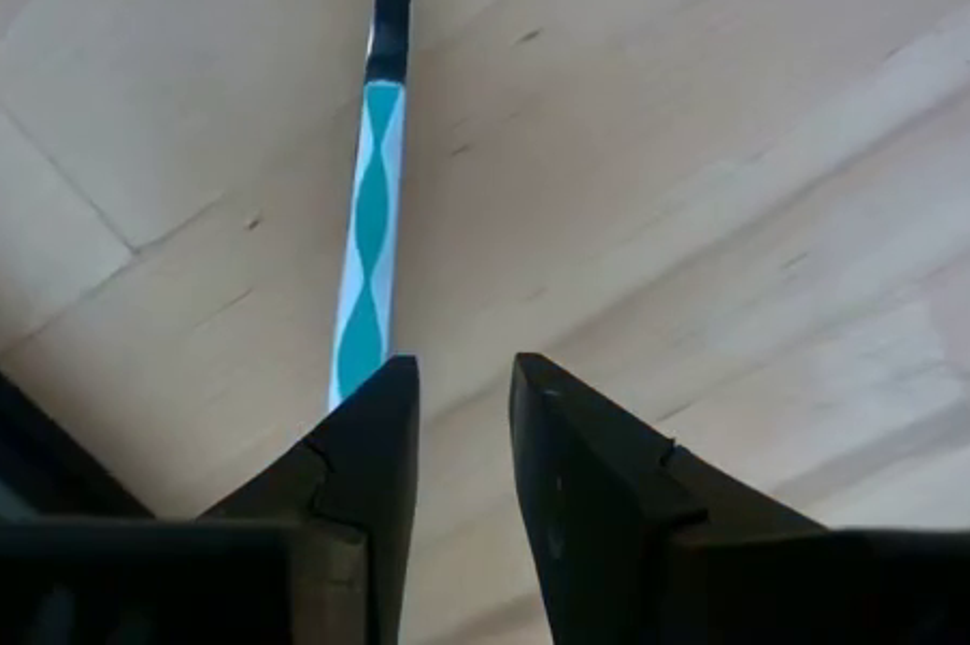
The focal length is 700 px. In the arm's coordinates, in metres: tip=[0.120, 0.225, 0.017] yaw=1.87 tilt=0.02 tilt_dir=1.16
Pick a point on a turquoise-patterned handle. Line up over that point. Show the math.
Turquoise-patterned handle: pixel (366, 278)
Spot straight below the gripper: (452, 301)
Error right in the picture: about -0.017 m
Error up in the picture: about 0.007 m
Picture right, in the arm's axes = (cos(yaw), sin(yaw)) = (cos(1.87), sin(1.87)) = (-0.295, 0.956)
Picture up, in the arm's axes = (-sin(yaw), cos(yaw)) = (-0.956, -0.295)
Move = error right * picture right + error up * picture up = -0.017 * (-0.295, 0.956) + 0.007 * (-0.956, -0.295) = (-0.002, -0.018) m
Target = tip + move = (0.120, 0.225) + (-0.002, -0.018) = (0.118, 0.207) m
Length of the move = sqrt((-0.002)^2 + (-0.018)^2) = 0.018 m
Already lined up (within 0.02 m)? 0.018 < 0.02, so yes
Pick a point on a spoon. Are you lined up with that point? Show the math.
Spoon: pixel (358, 334)
Spot straight below the gripper: (452, 301)
Error right in the picture: about -0.019 m
Error up in the picture: about -0.004 m
Picture right, in the arm's axes = (cos(yaw), sin(yaw)) = (cos(1.87), sin(1.87)) = (-0.295, 0.956)
Picture up, in the arm's axes = (-sin(yaw), cos(yaw)) = (-0.956, -0.295)
Move = error right * picture right + error up * picture up = -0.019 * (-0.295, 0.956) + (-0.004) * (-0.956, -0.295) = (0.009, -0.017) m
Target = tip + move = (0.120, 0.225) + (0.009, -0.017) = (0.129, 0.208) m
Length of the move = sqrt(0.009^2 + (-0.017)^2) = 0.019 m
Lined up (within 0.02 m)? 0.019 < 0.02, so yes
